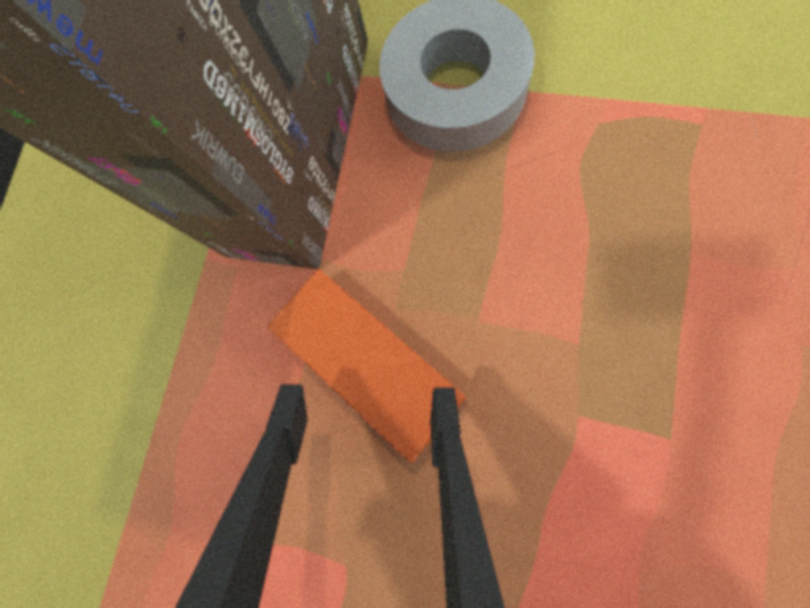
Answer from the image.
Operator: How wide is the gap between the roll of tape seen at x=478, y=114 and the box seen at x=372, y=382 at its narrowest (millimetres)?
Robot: 79
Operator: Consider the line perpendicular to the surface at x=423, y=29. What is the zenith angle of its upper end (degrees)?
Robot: 0
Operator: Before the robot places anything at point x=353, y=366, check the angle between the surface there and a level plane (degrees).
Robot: 0
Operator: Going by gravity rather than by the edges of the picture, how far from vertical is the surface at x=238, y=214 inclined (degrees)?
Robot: 0
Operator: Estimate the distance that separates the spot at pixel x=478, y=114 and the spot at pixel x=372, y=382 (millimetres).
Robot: 124
